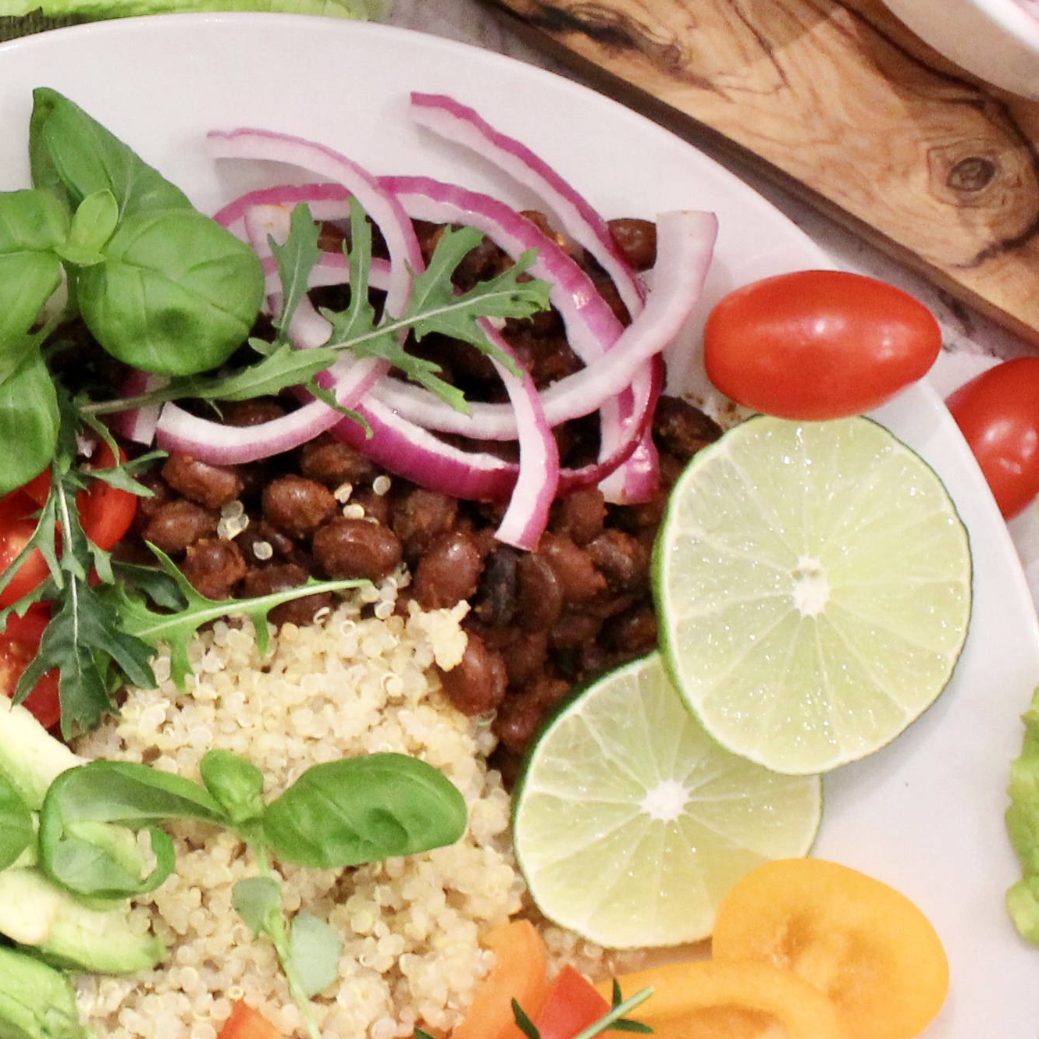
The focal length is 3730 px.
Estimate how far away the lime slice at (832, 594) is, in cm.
59.5
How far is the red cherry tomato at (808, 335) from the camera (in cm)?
58.9
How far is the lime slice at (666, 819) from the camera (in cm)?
60.1
